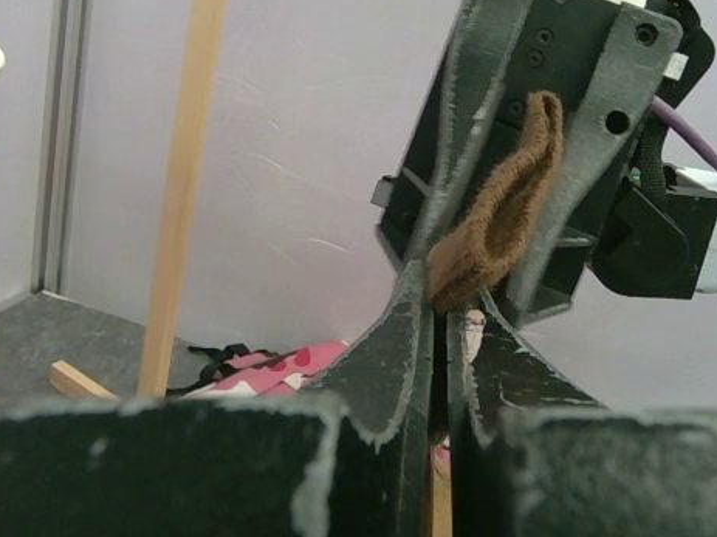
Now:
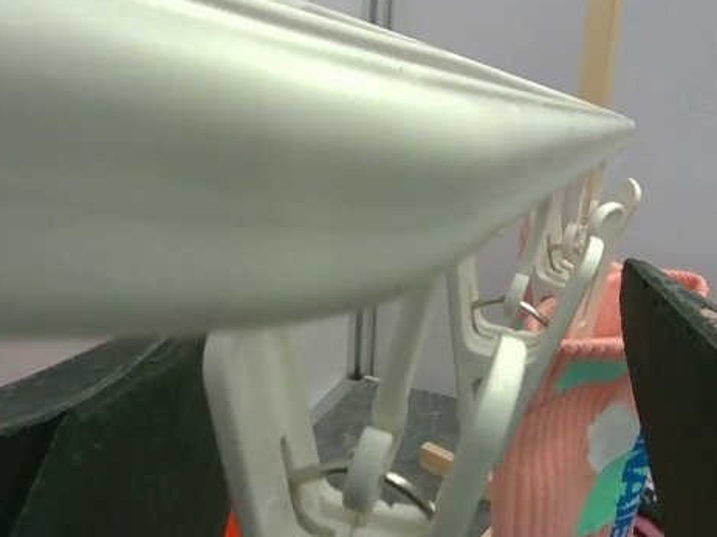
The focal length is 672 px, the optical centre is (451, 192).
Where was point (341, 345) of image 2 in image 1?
[28, 255]
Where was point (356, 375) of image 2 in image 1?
[38, 289]
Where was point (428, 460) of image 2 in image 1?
[56, 378]
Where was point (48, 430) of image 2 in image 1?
on the gripper
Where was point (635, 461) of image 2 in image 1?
out of view
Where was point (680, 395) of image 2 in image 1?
on the gripper
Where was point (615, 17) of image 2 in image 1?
out of view
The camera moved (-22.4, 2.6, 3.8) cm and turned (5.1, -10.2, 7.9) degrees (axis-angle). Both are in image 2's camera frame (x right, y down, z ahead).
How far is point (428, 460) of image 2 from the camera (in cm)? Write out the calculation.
Same point in image 1: (56, 378)
Lens distortion: small
Without the rotation = (56, 378) rotated by (-5.1, 10.2, -7.9) degrees = (224, 469)
Parallax in x = 224 - 428 = -204 px
Pixels from centre = 224 - 451 = -227 px
Depth = (focal length * move right - pixels from centre * move ahead) / parallax = (672 * (-22.4) - (-227) * 3.8) / (-204) = (-15052.8 - (-862.6)) / (-204) = -14190.2 / (-204) = 69.6 cm
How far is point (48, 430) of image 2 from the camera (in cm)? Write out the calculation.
Same point in image 1: it moves with the camera, so can't triangulate
Depth by eye ~ 6.6 cm
